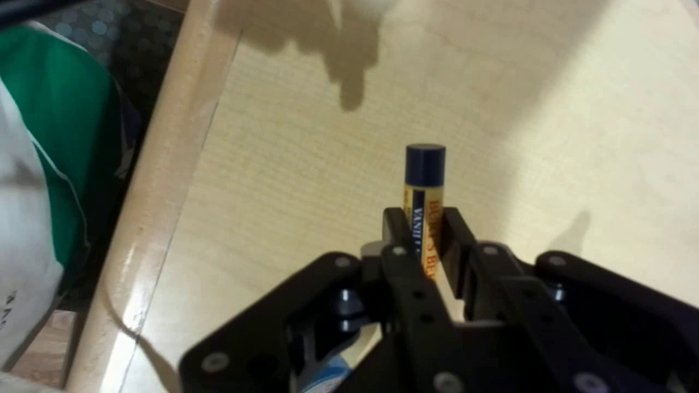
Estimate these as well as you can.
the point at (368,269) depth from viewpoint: 5.0 inches
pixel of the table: (273,164)
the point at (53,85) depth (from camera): 11.1 inches
